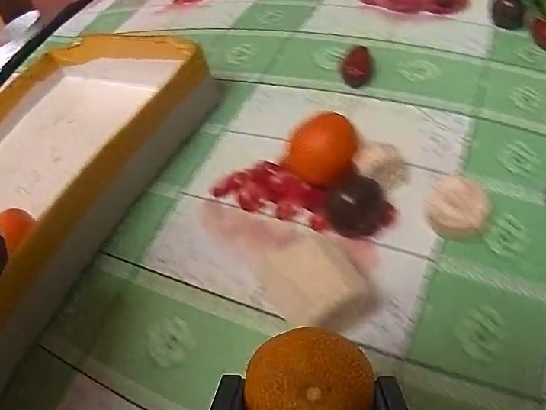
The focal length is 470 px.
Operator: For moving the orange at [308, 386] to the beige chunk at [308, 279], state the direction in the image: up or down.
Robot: up
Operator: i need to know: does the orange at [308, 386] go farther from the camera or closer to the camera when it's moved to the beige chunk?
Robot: farther
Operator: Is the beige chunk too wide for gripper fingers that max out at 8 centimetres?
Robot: no
